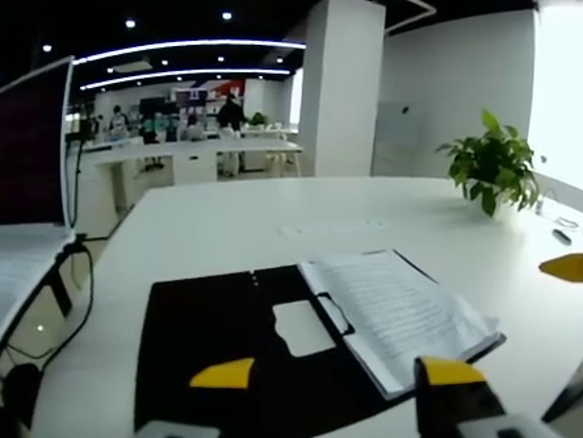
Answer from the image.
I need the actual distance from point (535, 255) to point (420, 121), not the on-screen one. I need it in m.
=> ~3.054m
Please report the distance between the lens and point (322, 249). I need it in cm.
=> 57.6cm from the camera.
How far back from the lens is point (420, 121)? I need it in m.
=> About 3.091m.
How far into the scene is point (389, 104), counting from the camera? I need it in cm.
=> Approximately 343.2cm.
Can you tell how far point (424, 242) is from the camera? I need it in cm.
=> Roughly 60.7cm from the viewpoint.
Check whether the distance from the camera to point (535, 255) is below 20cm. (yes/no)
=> No.
